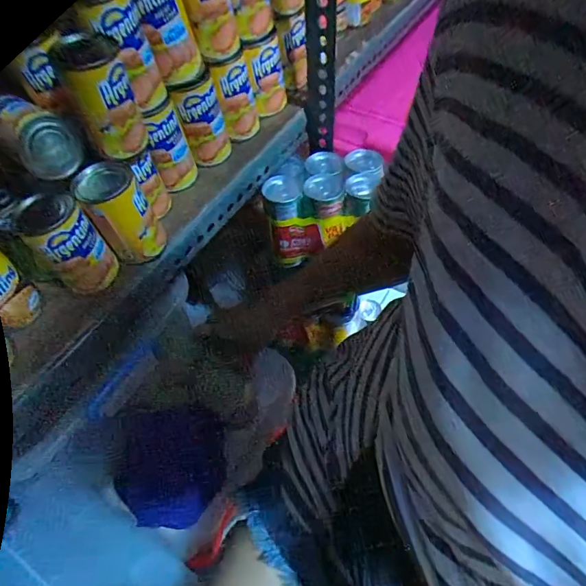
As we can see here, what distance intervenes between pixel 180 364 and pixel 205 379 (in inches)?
1.76

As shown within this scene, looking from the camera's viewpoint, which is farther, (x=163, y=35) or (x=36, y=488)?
(x=36, y=488)

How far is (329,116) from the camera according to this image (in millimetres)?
522

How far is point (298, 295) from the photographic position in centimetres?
61.6

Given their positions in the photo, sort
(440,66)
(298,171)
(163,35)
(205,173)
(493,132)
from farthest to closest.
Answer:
(298,171), (205,173), (163,35), (440,66), (493,132)

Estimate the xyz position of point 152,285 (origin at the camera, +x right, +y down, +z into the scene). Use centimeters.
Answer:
(-18.5, -0.9, 53.7)

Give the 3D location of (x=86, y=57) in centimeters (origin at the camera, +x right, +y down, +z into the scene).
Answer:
(-17.7, -20.2, 34.8)

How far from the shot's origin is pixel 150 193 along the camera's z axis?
418mm

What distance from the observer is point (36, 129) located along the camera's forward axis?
33.8 centimetres

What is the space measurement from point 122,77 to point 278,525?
40.2 centimetres

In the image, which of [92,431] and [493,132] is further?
[92,431]

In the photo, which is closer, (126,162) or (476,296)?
(476,296)

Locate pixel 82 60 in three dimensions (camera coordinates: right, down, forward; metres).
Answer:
(-0.181, -0.200, 0.350)

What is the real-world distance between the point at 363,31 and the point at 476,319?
67.2cm

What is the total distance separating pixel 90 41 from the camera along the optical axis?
1.112ft

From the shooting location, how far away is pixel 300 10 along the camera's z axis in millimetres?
496

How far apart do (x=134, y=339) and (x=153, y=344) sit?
1.01 inches

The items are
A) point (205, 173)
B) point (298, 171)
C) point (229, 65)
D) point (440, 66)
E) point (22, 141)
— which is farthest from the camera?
point (298, 171)

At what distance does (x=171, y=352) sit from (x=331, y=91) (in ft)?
1.33

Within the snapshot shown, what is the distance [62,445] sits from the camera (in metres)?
0.52

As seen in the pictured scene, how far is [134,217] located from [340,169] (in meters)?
0.28

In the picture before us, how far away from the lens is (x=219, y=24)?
415 mm

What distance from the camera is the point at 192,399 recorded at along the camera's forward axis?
0.60 metres
